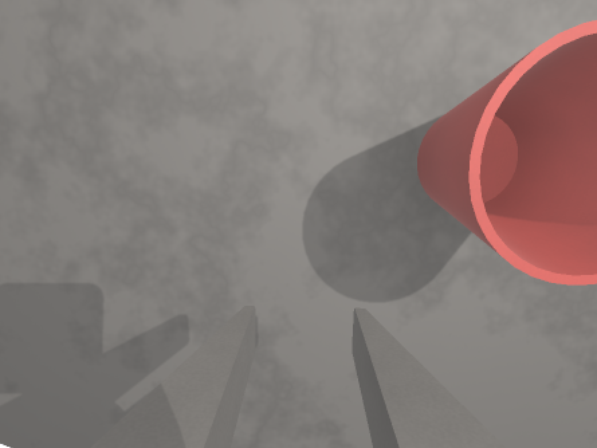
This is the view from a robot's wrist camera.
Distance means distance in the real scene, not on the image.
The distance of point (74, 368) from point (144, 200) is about 10.4 centimeters.
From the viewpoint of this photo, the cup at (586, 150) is 13.7 centimeters away.
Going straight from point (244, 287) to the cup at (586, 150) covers 15.8 centimeters.
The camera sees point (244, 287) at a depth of 18.8 centimeters.
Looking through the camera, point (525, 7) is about 16.5 centimeters away.
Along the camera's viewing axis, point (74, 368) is 19.7 centimeters out.
